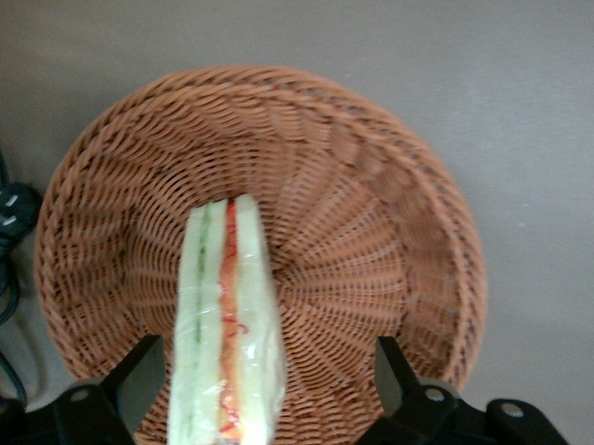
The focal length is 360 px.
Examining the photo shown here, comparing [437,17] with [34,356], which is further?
[34,356]

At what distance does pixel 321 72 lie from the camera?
23.9 centimetres

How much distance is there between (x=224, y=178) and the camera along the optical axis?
251 millimetres

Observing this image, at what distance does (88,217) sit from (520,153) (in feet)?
0.964

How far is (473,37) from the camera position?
0.225 meters

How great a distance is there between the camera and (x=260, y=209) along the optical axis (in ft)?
0.822

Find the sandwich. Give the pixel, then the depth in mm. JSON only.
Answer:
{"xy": [225, 334], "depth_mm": 194}

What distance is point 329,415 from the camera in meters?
0.278

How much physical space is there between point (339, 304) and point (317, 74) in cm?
16.1

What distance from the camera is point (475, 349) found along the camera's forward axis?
0.218m

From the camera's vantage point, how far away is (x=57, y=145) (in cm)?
27.0

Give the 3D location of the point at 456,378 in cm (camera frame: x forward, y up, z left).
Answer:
(22.5, -9.5, -9.8)

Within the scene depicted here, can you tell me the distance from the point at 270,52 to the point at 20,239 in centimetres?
24.6

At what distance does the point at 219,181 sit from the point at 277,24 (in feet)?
0.361

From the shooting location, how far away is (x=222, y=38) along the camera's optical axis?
0.239 metres

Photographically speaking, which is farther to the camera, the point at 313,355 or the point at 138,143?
the point at 313,355

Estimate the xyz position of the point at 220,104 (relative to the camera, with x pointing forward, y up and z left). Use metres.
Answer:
(0.209, 0.072, 0.046)

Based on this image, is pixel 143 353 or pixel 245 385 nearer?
pixel 143 353
